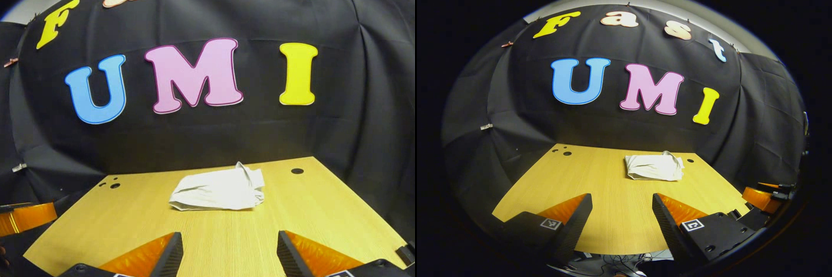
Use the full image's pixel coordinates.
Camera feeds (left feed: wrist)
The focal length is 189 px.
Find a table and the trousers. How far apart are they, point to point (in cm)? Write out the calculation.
Table: pixel (227, 254), depth ≈ 39.3 cm
Trousers: pixel (219, 190), depth ≈ 59.7 cm
Offset across the image ≈ 14.1 cm
Depth offset = 59.7 - 39.3 = 20.4 cm
Straight-line distance = √(offset across the image² + depth offset²) = √(14.1² + 20.4²) = 24.8 cm
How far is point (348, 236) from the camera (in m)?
0.365
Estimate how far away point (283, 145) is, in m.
0.851
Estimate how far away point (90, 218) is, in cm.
54.0
